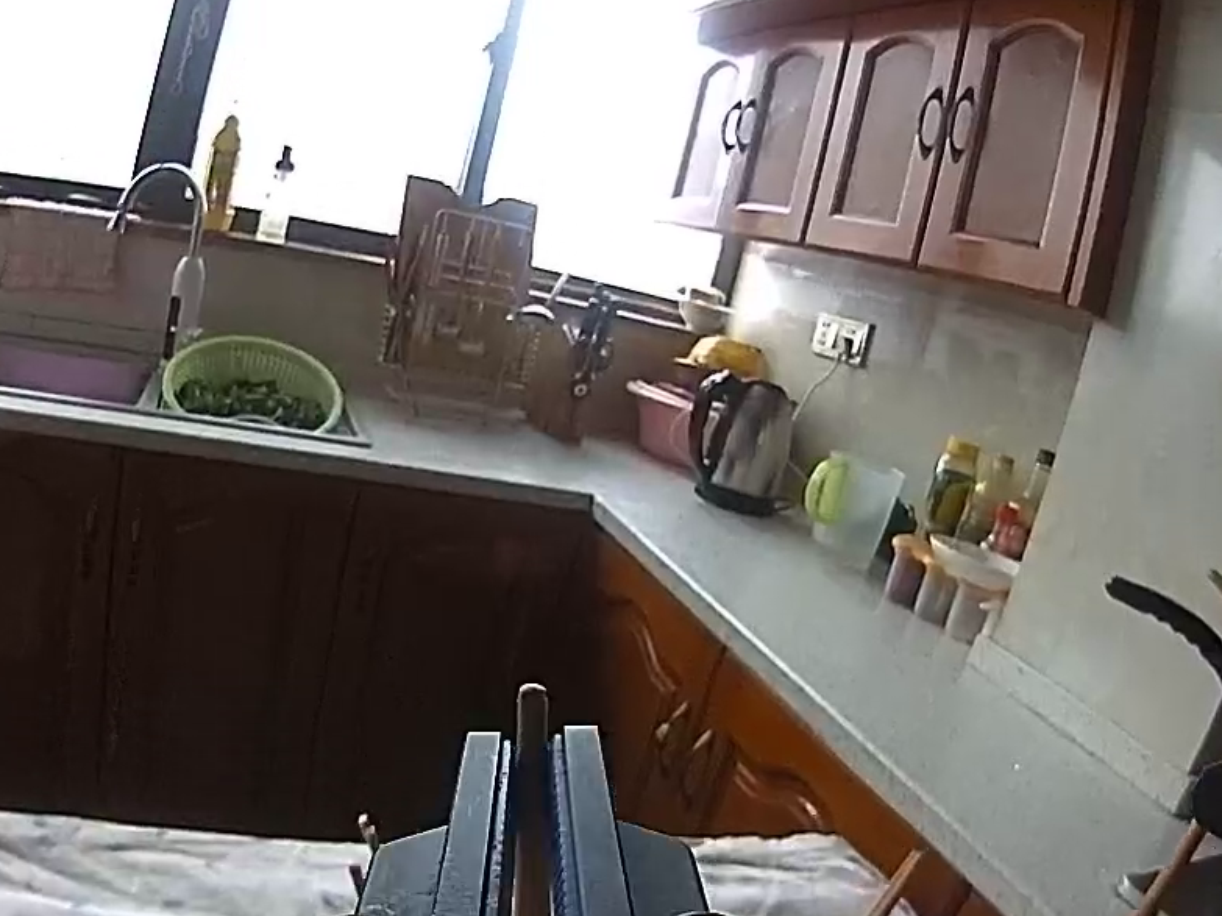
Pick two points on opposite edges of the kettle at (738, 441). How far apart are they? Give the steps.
Real size ≈ 18.3 cm
Endpoints: (688, 433), (790, 450)
Size in pixels = sqrt((790 - 688)^2 + (450 - 433)^2) = 103 px
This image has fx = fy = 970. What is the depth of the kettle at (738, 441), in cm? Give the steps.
Depth = focal length * real size / size in pixels = 970 * 18.3 / 103 = 172.3 cm
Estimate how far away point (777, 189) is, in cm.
159.2
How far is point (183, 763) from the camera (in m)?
1.460
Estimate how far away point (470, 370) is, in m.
1.783
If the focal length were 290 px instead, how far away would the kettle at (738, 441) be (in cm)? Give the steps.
Depth = focal length * real size / size in pixels = 290 * 18.3 / 103 = 51.5 cm
